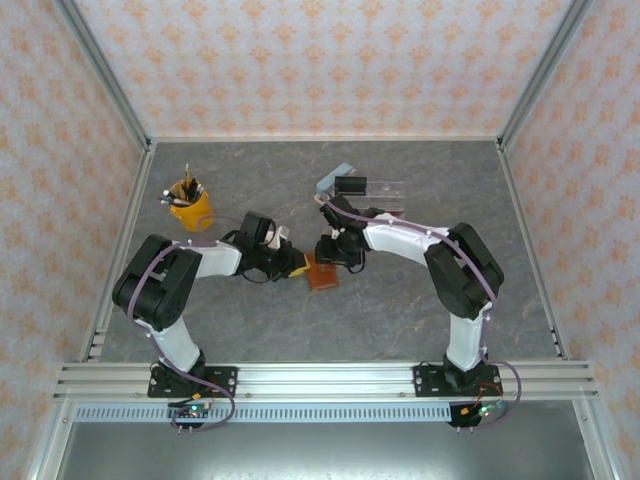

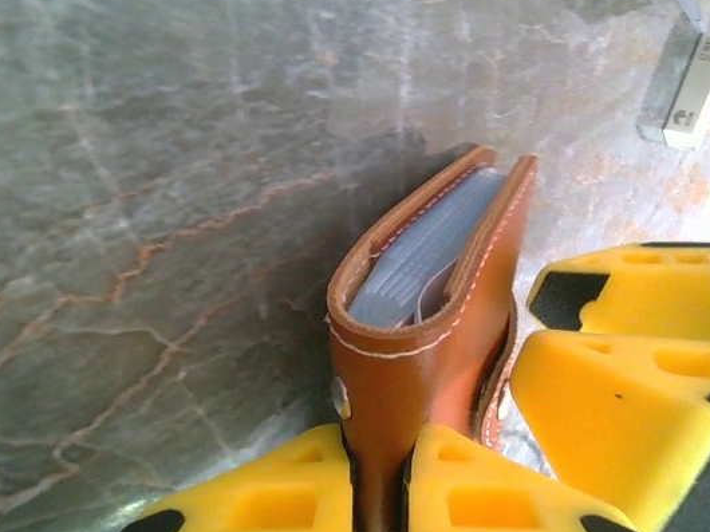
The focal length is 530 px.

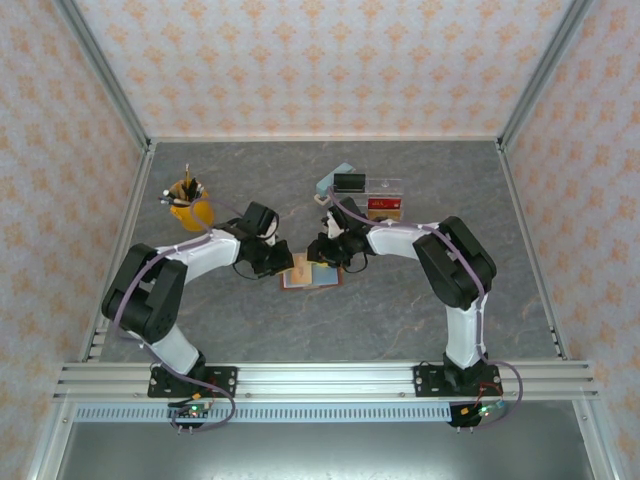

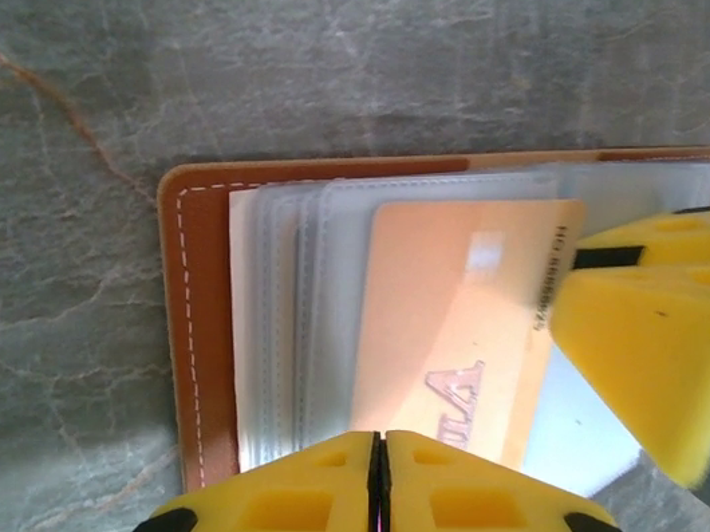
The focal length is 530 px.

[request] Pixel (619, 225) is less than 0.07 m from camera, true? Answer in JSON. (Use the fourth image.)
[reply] {"result": false}
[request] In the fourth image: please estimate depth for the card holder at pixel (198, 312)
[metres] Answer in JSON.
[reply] {"result_m": 0.091}
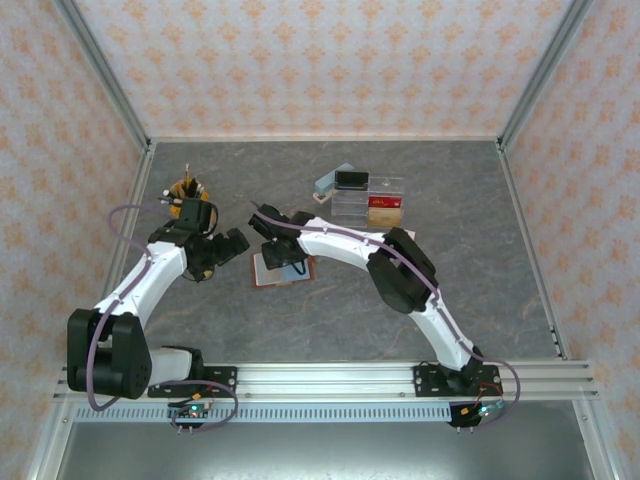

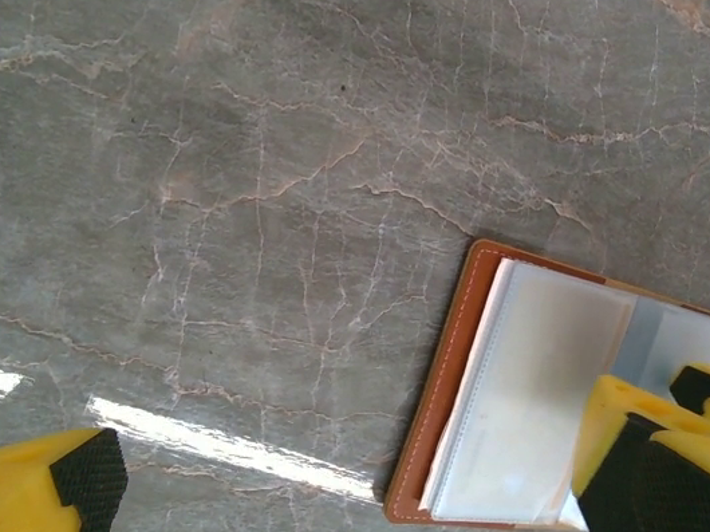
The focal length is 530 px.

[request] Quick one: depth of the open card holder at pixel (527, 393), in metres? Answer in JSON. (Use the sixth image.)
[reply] {"result_m": 0.185}
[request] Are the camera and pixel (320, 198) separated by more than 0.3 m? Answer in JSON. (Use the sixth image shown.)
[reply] {"result": false}
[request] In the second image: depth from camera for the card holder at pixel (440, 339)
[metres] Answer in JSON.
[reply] {"result_m": 0.071}
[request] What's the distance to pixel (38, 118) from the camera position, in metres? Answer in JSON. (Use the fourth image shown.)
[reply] {"result_m": 0.073}
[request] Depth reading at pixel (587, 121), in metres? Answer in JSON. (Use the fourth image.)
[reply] {"result_m": 0.123}
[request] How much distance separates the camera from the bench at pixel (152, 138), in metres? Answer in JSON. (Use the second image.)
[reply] {"result_m": 0.065}
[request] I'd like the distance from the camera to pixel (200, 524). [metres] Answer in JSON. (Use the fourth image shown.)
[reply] {"result_m": 0.062}
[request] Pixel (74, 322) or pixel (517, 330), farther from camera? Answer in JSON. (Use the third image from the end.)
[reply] {"result": "pixel (517, 330)"}
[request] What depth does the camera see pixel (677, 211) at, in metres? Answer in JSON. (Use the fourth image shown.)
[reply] {"result_m": 0.148}
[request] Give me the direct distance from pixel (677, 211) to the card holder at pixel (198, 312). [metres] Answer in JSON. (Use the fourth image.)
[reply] {"result_m": 0.135}
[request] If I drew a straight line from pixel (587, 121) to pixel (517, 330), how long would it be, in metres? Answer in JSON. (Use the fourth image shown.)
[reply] {"result_m": 0.053}
